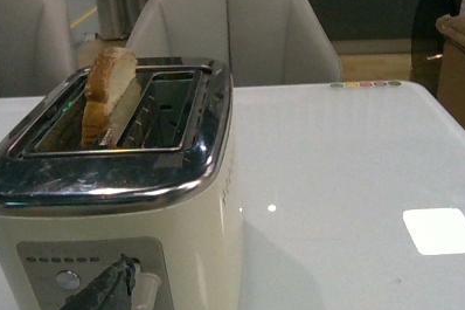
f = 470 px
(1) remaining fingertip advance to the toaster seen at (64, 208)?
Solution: 130 mm
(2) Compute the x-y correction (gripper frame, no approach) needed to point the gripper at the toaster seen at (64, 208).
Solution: left: 120 mm and down: 81 mm
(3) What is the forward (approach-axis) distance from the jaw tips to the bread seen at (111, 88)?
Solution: 245 mm
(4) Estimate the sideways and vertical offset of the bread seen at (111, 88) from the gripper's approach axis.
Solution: left: 124 mm and down: 56 mm
